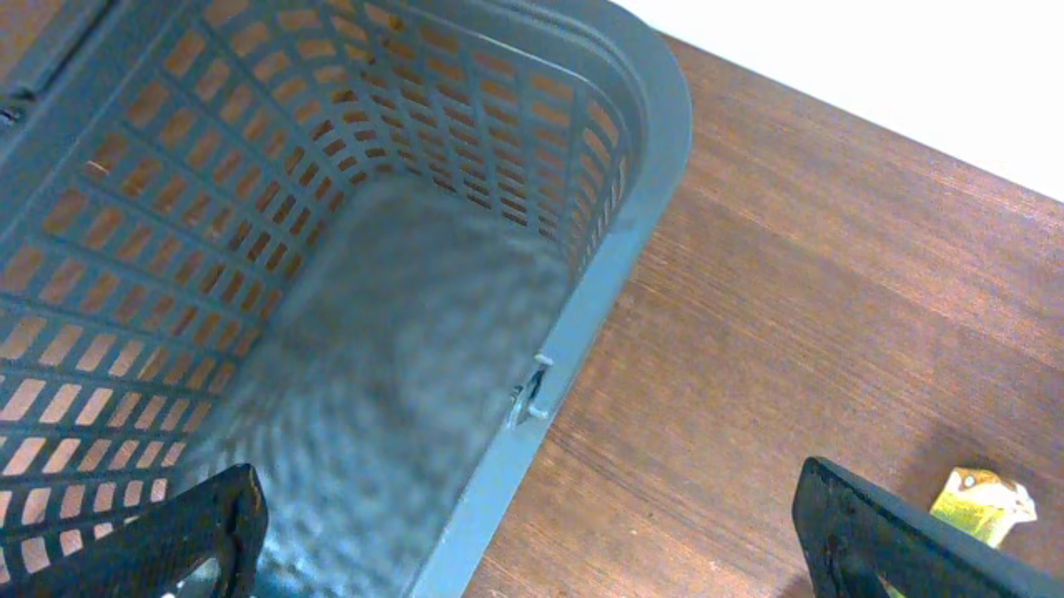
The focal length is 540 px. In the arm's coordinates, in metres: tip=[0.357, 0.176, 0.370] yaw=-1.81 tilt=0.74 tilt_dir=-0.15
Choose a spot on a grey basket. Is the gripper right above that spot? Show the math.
Grey basket: pixel (423, 142)
Going straight down, the gripper lands at: (567, 462)
Offset right in the image ≈ -0.110 m
Offset up in the image ≈ 0.243 m
Image right, in the arm's axes = (cos(yaw), sin(yaw)) = (cos(-1.81), sin(-1.81)) = (-0.237, -0.972)
Image up, in the arm's axes = (-sin(yaw), cos(yaw)) = (0.972, -0.237)
Move = offset right × image right + offset up × image up = -0.110 × (-0.237, -0.972) + 0.243 × (0.972, -0.237) = (0.262, 0.049) m
Target = tip + move = (0.357, 0.176) + (0.262, 0.049) = (0.619, 0.225) m
Distance to move = √(0.262² + 0.049²) = 0.267 m
Lined up (within 0.02 m)? 0.267 ≥ 0.02, so no
